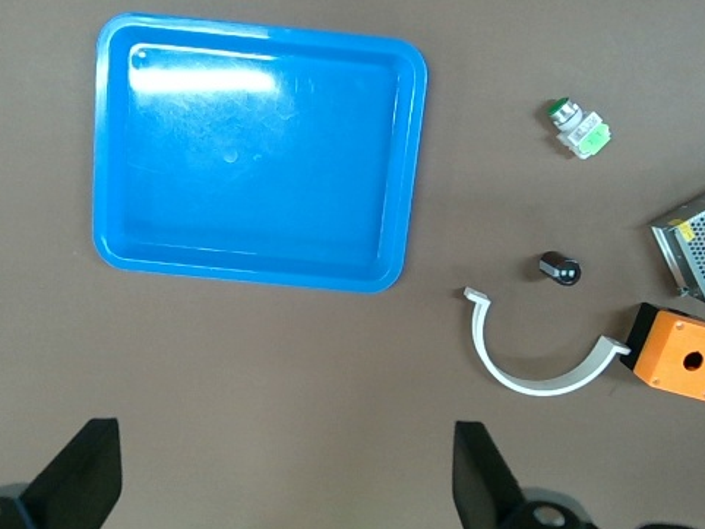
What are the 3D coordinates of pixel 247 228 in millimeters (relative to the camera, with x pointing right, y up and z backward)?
(-116, 40, -622)

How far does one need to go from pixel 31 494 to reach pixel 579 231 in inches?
24.60

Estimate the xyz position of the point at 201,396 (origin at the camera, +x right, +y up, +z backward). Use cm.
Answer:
(-17.9, -15.6, -66.8)

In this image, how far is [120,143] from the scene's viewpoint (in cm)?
58.5

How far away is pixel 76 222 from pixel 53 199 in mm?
35

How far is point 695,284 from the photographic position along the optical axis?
0.632 meters

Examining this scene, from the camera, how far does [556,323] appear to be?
0.671m

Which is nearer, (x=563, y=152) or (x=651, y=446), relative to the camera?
(x=563, y=152)

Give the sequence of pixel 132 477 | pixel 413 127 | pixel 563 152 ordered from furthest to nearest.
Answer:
1. pixel 132 477
2. pixel 563 152
3. pixel 413 127

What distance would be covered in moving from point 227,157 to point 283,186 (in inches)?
2.66

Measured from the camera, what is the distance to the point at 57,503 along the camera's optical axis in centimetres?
11.6

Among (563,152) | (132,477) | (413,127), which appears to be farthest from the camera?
(132,477)

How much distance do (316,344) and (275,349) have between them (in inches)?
1.89

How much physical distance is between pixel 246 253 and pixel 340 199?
4.74 inches

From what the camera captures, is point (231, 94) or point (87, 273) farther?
point (87, 273)

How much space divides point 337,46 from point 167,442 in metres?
0.496

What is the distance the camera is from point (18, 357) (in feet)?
2.111

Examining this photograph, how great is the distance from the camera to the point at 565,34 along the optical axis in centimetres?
59.1

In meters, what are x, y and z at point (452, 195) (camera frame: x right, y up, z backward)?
(0.109, 0.077, -0.627)

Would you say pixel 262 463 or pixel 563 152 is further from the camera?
pixel 262 463

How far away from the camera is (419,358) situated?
0.672 meters

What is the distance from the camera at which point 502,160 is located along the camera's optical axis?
0.620 m

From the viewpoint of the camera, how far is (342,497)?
0.711 m
